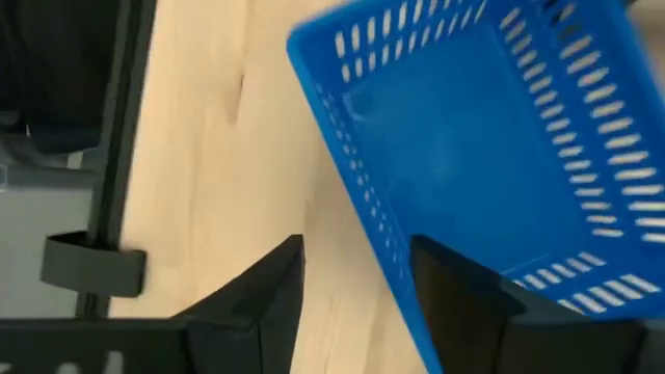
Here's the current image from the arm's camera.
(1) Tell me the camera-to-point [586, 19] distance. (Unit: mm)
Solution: About 127 mm
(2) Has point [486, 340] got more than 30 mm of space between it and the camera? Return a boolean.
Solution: True
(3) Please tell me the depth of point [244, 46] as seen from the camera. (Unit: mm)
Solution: About 174 mm
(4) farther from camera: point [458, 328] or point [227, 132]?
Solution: Point [227, 132]
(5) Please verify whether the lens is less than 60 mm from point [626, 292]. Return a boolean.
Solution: False
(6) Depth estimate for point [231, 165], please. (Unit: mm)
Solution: About 177 mm
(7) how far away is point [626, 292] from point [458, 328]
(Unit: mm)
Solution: About 105 mm
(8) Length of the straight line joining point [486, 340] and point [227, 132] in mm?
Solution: About 152 mm
